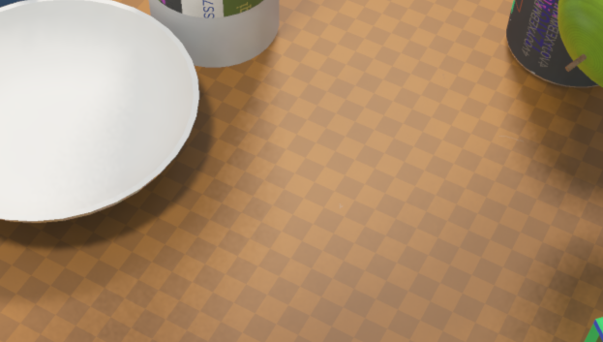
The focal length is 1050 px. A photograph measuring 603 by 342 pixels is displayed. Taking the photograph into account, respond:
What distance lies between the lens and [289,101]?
1.927 ft

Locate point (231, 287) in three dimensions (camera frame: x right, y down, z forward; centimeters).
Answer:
(-3.4, 5.7, 51.5)

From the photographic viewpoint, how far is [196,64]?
60.1 cm

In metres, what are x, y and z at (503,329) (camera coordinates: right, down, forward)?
(0.097, 0.076, 0.504)

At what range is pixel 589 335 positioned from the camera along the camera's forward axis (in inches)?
17.66

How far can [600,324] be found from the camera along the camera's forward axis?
1.434ft

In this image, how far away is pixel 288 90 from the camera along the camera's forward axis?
592 millimetres

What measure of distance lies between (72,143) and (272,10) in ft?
0.44

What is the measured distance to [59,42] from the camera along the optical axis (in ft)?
1.94

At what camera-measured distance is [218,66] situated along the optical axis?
0.60 m

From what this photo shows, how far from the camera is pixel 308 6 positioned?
633 mm

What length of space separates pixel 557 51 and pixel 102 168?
254 mm

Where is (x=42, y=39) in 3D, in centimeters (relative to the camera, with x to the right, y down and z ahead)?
(-14.6, -7.4, 58.9)

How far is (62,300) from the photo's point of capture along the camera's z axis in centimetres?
50.9
